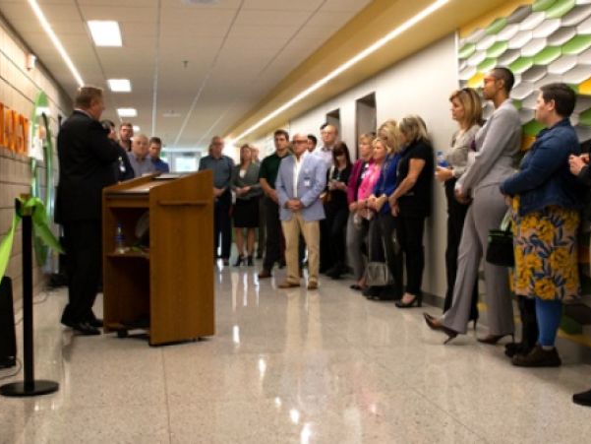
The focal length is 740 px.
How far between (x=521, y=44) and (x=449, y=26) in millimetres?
1294

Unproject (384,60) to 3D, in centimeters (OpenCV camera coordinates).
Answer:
(88, -160, 737)

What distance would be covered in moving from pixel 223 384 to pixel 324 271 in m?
5.07

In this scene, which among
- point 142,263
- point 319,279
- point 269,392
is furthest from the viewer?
point 319,279

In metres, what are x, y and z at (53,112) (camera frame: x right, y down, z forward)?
(-3.09, -1.39, 9.52)

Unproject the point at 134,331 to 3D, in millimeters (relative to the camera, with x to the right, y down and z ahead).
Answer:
(-1100, 744, 5080)

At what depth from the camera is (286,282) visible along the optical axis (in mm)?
7295

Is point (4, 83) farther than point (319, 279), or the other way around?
point (319, 279)

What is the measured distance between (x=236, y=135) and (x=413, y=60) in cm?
1149

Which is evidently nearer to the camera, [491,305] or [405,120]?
[491,305]

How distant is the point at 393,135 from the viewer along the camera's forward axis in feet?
20.8

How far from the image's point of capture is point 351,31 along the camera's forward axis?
21.9ft

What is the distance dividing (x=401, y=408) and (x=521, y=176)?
1.34m

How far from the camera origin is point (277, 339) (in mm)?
4709

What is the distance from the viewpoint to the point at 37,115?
7835mm

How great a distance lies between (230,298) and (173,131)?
44.2 feet

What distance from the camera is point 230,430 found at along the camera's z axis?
2885 mm

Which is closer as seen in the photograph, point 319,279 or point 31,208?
point 31,208

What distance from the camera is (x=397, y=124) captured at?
20.4 feet

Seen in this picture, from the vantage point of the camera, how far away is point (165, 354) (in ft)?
14.1

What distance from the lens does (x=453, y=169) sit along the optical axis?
5.05m

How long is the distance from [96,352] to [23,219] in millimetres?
1191

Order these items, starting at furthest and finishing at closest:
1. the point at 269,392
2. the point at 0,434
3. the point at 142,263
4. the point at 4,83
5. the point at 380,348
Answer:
the point at 4,83 → the point at 142,263 → the point at 380,348 → the point at 269,392 → the point at 0,434
